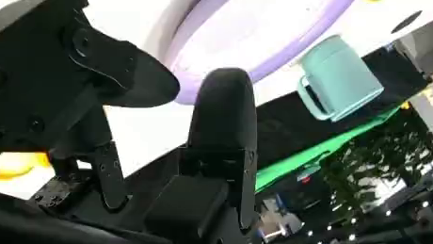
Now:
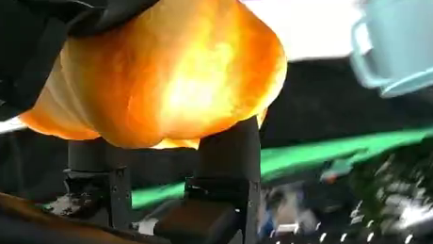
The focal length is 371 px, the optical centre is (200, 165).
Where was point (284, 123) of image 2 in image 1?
[257, 149]
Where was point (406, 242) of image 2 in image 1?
[387, 216]
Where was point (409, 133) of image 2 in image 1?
[360, 128]
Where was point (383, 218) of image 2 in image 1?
[360, 201]
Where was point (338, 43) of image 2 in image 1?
[288, 86]
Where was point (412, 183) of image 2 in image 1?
[376, 162]
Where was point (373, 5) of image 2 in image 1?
[308, 65]
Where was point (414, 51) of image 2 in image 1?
[345, 91]
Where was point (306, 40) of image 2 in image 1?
[265, 92]
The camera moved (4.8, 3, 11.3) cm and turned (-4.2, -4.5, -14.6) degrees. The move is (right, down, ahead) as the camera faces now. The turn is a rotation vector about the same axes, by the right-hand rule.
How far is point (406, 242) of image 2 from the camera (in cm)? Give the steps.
Match in image 1: (387, 216)
Lens distortion: small
With the camera's turn undone = (387, 216) rotated by (4.2, 4.5, 14.6) degrees = (406, 241)
Disparity in y = 241 - 242 = -1 px, too small to triangulate
Estimated depth: about 423.1 cm
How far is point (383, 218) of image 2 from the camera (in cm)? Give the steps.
Match in image 1: (360, 201)
Lens distortion: small
With the camera's turn undone = (360, 201) rotated by (4.2, 4.5, 14.6) degrees = (383, 219)
Disparity in y = 219 - 218 = 1 px, too small to triangulate
Estimated depth: about 386.7 cm
